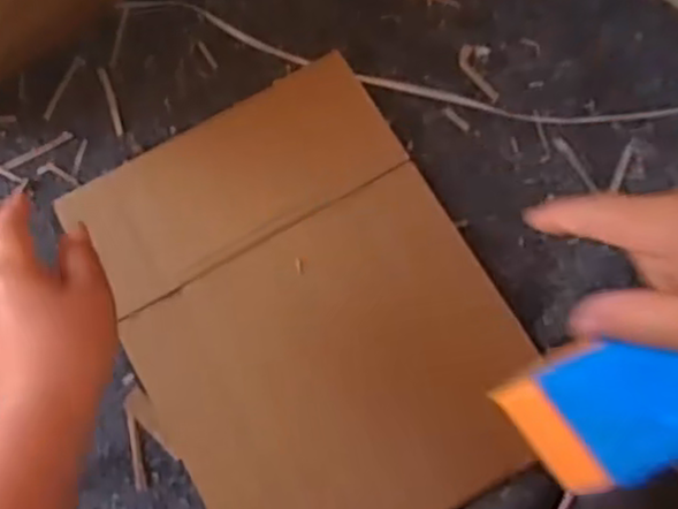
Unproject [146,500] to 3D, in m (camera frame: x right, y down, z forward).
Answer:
(-0.161, 0.200, 0.672)

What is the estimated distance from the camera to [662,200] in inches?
14.30

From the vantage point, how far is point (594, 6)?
2.699ft

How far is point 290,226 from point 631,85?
35.0 centimetres

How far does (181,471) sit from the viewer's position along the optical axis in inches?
26.69

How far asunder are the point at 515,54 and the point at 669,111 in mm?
140

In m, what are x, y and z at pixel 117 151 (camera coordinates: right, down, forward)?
(-0.203, -0.095, 0.717)

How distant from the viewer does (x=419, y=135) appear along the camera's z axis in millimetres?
770

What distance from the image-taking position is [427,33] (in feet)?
2.588

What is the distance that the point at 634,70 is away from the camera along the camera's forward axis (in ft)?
2.687

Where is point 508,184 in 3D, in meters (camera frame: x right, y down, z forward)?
(0.147, -0.067, 0.786)

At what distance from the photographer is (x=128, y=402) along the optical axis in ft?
2.220

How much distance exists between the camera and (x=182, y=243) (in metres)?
0.693

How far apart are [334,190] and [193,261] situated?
138 mm

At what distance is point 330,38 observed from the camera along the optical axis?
77.5cm

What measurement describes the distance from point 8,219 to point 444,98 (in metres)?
0.457

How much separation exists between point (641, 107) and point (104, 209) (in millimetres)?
500

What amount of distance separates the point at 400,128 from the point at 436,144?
0.119 feet
